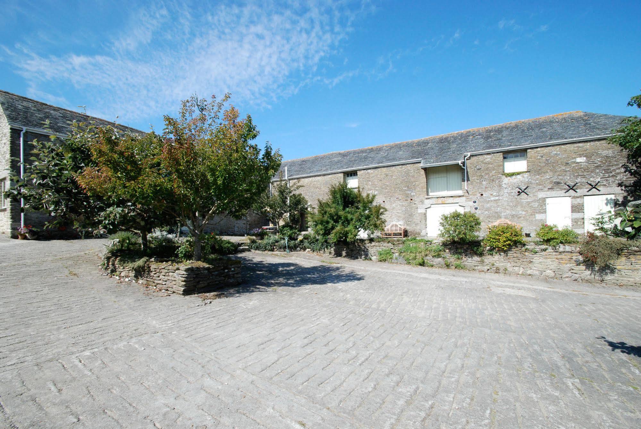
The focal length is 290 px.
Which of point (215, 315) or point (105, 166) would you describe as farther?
point (105, 166)

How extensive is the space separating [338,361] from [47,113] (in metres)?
18.9

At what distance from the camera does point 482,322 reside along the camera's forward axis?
5.64m

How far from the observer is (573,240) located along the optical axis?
1021cm

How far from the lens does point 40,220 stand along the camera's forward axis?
13.2m

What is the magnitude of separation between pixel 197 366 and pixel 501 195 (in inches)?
685

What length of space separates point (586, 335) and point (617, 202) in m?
12.8

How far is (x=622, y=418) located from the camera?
9.41ft

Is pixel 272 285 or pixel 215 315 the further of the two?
pixel 272 285

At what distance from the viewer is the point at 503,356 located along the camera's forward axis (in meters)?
4.13

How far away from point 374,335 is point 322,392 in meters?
1.88

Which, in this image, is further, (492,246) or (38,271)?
(492,246)

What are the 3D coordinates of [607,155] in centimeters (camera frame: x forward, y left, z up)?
(1394, -1364, 282)

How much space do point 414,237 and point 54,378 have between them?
12864mm

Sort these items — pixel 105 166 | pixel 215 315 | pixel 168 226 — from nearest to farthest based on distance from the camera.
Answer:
pixel 215 315, pixel 105 166, pixel 168 226

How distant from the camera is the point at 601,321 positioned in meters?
5.94

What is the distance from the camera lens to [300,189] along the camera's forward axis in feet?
74.0

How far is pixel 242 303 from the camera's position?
632 centimetres

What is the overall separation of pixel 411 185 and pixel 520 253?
8550mm

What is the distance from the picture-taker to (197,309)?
581 cm

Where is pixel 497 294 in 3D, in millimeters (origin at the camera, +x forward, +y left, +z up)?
(8055, -4866, -2182)

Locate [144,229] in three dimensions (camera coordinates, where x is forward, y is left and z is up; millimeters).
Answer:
(8648, 5196, -435)

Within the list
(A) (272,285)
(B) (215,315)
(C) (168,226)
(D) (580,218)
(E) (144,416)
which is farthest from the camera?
(D) (580,218)
